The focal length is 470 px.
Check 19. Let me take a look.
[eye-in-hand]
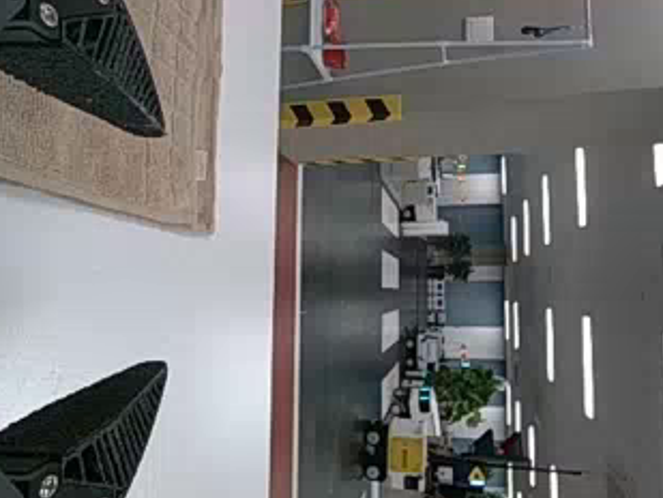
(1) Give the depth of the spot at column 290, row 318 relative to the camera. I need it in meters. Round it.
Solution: 3.1m.
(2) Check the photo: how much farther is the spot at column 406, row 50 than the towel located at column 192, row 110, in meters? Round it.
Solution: 1.8m.
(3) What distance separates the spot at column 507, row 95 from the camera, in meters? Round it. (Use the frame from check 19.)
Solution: 2.1m.
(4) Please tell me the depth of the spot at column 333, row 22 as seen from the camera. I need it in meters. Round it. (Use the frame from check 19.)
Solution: 2.1m.
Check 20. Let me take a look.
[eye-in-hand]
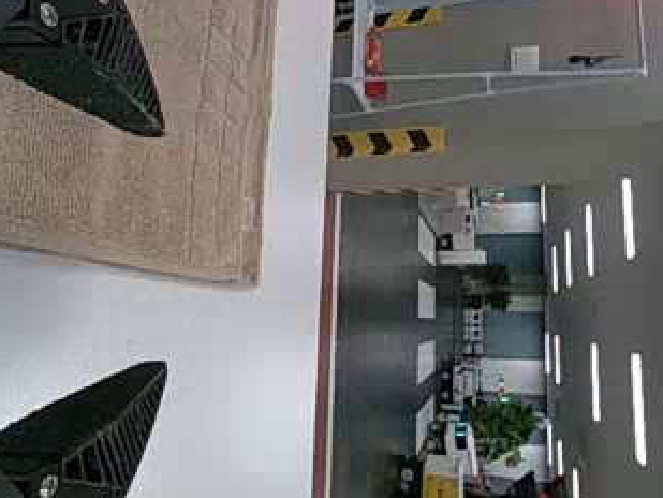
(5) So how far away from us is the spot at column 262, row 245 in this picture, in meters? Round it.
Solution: 0.4m.
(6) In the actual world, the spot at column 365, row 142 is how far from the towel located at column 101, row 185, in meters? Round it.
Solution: 2.1m.
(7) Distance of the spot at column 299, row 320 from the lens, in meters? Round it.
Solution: 0.5m.
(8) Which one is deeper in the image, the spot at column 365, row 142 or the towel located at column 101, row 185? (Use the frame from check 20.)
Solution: The spot at column 365, row 142.
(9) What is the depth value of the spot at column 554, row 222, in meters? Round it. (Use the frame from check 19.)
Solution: 7.8m.
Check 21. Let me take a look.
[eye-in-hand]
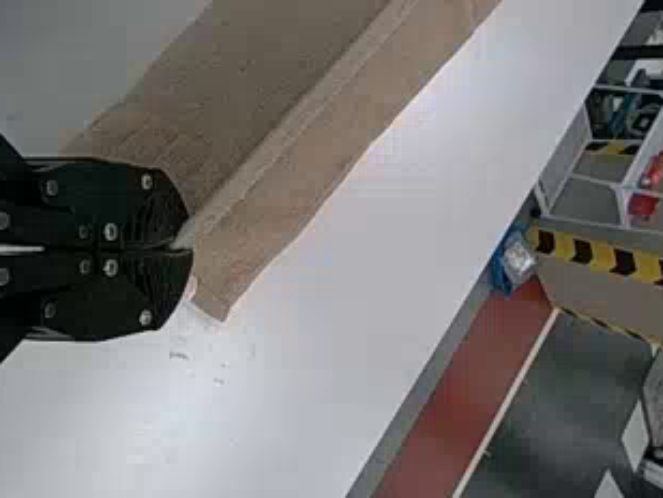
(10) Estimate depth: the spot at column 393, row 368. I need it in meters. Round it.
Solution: 0.6m.
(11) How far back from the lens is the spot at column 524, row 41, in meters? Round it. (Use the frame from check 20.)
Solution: 2.1m.
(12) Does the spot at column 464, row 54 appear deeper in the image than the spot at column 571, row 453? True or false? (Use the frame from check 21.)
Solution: False.
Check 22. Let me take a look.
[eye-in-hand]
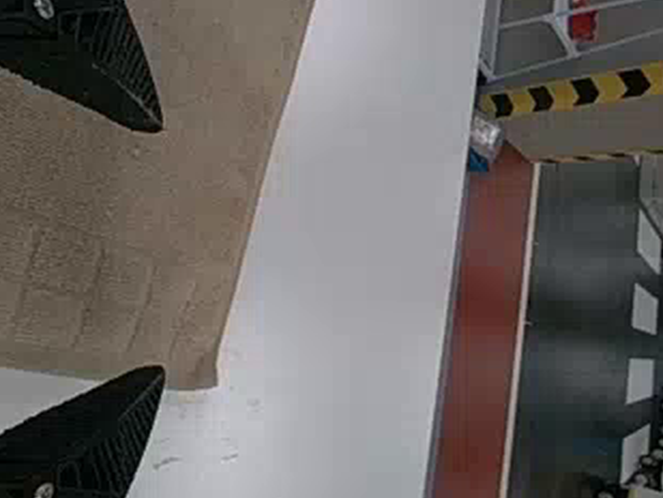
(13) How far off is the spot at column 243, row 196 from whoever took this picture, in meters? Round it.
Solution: 0.3m.
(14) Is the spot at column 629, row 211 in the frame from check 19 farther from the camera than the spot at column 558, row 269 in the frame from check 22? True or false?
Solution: True.
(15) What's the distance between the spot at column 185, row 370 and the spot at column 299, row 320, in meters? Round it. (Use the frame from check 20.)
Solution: 0.2m.
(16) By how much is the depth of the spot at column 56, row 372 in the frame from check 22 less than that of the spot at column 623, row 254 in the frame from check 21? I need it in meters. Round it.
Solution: 1.8m.
